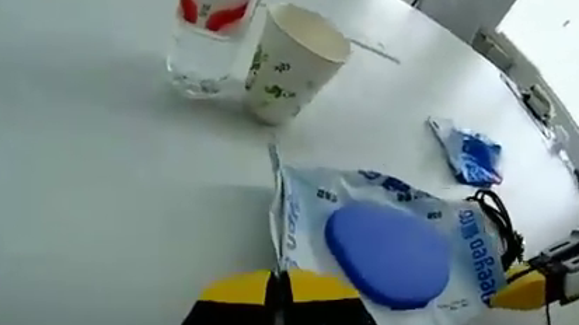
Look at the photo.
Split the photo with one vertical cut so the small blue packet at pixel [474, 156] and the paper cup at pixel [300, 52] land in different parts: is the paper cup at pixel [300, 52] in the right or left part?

left

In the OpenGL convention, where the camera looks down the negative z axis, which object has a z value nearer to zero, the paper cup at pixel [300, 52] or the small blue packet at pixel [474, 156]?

the paper cup

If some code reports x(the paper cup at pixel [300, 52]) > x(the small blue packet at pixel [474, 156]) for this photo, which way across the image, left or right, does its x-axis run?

left

